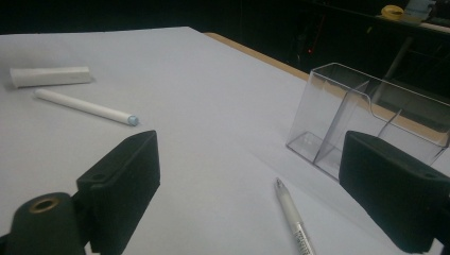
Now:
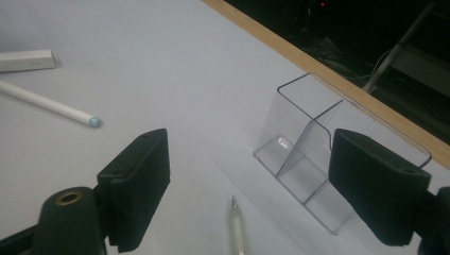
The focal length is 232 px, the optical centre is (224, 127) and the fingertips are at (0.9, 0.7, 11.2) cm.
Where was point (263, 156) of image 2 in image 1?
[296, 147]
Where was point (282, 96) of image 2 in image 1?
[317, 75]
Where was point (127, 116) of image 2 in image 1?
[161, 117]
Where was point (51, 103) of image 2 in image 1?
[91, 106]
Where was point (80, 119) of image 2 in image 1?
[119, 118]
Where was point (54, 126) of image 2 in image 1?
[94, 125]
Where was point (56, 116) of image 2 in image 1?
[95, 117]
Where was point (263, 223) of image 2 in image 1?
[312, 201]
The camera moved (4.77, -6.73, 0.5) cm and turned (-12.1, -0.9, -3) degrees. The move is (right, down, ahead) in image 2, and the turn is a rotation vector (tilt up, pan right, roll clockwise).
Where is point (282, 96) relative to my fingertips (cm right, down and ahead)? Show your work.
In image 1: (317, 75)
Lens distortion: small
Corrected for the turn = (317, 75) rotated by (12.1, 0.9, 3) degrees = (332, 25)
Disparity in y = 25 - 96 = -71 px
Pixels from centre = 25 - 127 = -102 px
Depth = (focal length * move down - pixels from centre * move ahead) / disparity = (232 * (-6.73) - (-102) * 0.5) / (-71) = (-1561.36 - (-51)) / (-71) = -1510.36 / (-71) = 21.3 cm
Right of the camera = (x - centre x) * depth / focal length = (282 - 224) * 21.3 / 232 = 5.3 cm
Down from the camera = (y - centre y) * depth / focal length = (96 - 127) * 21.3 / 232 = -2.8 cm
Offset = (right, down, depth) - fingertips = (5.3, -2.8, 21.3) - (0.9, 0.7, 11.2) = (4.4, -3.5, 10.1) cm
Between the fingers? no
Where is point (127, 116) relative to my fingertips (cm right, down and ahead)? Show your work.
In image 1: (161, 117)
Lens distortion: small
Corrected for the turn = (161, 117) rotated by (12.1, 0.9, 3) degrees = (165, 64)
Disparity in y = 64 - 116 = -52 px
Pixels from centre = 64 - 127 = -63 px
Depth = (focal length * move down - pixels from centre * move ahead) / disparity = (232 * (-6.73) - (-63) * 0.5) / (-52) = (-1561.36 - (-31.5)) / (-52) = -1529.86 / (-52) = 29.4 cm
Right of the camera = (x - centre x) * depth / focal length = (127 - 224) * 29.4 / 232 = -12.3 cm
Down from the camera = (y - centre y) * depth / focal length = (116 - 127) * 29.4 / 232 = -1.4 cm
Offset = (right, down, depth) - fingertips = (-12.3, -1.4, 29.4) - (0.9, 0.7, 11.2) = (-13.2, -2.1, 18.2) cm
Between the fingers? no
